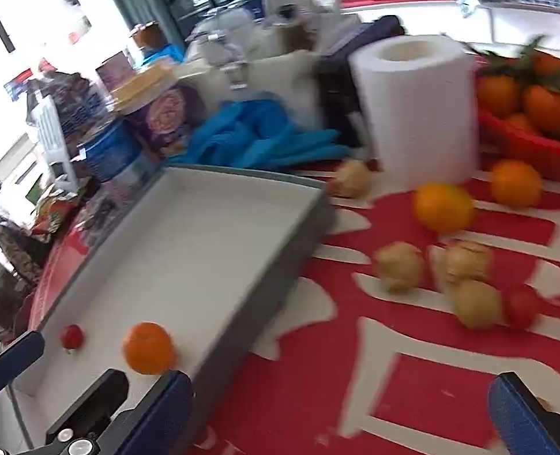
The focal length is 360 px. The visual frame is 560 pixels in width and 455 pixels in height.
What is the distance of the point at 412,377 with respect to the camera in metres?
0.16

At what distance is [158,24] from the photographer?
184.3 centimetres

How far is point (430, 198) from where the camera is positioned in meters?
0.20

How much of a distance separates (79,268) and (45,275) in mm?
176

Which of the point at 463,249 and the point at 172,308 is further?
the point at 172,308

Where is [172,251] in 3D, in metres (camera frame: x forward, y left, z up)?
(0.308, 0.096, -0.019)

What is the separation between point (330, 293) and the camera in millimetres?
216

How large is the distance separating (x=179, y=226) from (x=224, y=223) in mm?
55

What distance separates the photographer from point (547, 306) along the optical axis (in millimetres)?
150

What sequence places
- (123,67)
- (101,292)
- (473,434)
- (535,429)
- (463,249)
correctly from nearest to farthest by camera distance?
(535,429) < (473,434) < (463,249) < (101,292) < (123,67)

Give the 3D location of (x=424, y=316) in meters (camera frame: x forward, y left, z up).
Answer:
(0.180, -0.079, -0.048)

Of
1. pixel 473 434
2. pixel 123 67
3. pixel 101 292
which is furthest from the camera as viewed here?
pixel 123 67

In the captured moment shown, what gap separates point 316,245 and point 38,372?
0.30 m

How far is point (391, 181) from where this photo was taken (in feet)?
0.87

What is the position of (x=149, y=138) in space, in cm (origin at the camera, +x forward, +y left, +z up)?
(35.8, 14.2, 9.7)

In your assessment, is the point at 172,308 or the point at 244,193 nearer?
the point at 172,308

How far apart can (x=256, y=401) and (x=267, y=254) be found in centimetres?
10.7

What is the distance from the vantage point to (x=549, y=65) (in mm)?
185

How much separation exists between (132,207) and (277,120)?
16.4 centimetres

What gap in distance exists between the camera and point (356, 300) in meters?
0.20

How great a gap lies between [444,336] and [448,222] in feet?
0.23

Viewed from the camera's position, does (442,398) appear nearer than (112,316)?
Yes

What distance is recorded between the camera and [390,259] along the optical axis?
7.39 inches
